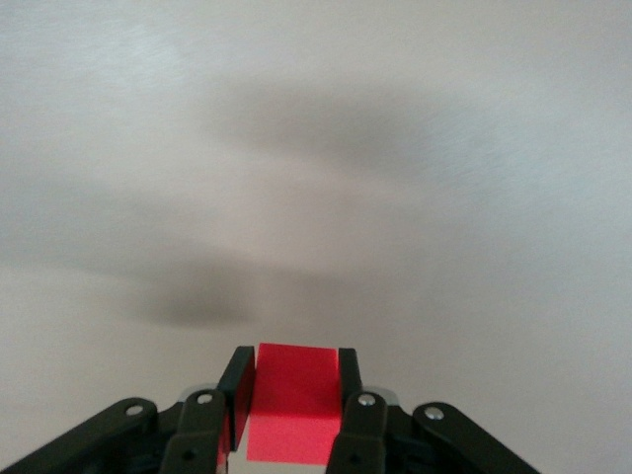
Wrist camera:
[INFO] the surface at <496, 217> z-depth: 21.5 cm
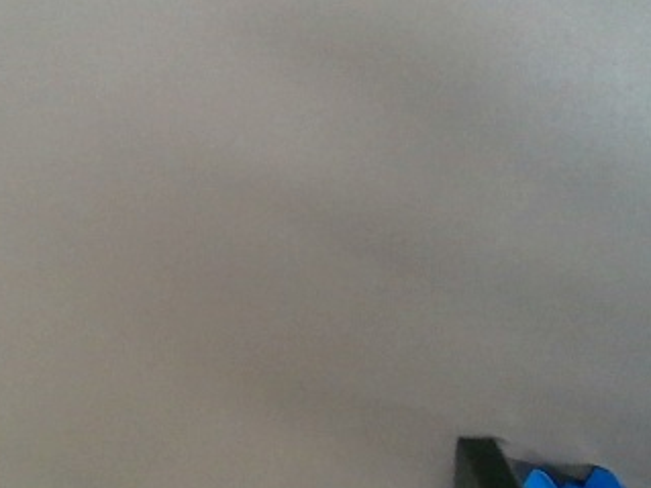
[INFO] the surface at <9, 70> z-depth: 46.4 cm
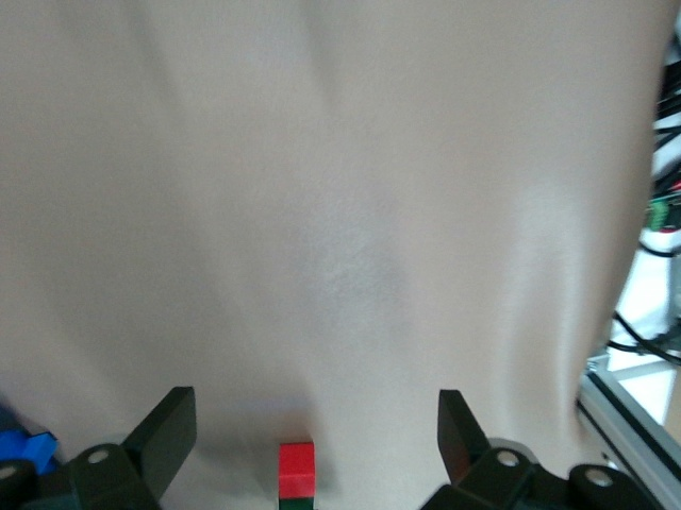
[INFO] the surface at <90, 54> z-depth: 21.5 cm
